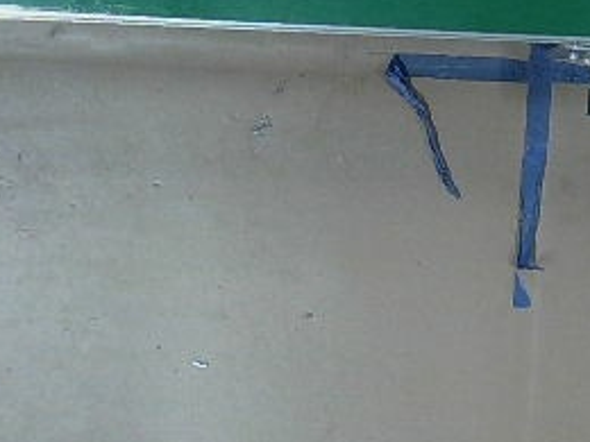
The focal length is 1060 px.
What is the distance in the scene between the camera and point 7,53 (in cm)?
46.9

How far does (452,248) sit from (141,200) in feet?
0.447

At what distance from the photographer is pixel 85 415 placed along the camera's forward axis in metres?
0.478

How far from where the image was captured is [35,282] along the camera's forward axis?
1.561ft

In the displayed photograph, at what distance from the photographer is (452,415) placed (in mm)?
457

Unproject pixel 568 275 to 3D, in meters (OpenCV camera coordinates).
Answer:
(0.118, 0.023, 0.446)

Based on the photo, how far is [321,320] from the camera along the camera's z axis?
0.461 m

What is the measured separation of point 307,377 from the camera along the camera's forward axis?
464 mm

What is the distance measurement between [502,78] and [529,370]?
5.01 inches

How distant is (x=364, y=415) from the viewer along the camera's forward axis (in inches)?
18.19

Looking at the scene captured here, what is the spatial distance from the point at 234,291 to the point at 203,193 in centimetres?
4.5

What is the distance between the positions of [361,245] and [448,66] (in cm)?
8.5

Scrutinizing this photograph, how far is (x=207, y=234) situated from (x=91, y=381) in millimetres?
84

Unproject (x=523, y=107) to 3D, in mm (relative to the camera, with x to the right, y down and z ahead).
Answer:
(97, -48, 443)

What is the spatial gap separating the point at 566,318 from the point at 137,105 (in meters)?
0.207

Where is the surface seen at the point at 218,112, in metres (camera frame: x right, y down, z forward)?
(-0.032, -0.047, 0.460)

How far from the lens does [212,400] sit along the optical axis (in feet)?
1.542

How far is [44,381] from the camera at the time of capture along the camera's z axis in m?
0.479
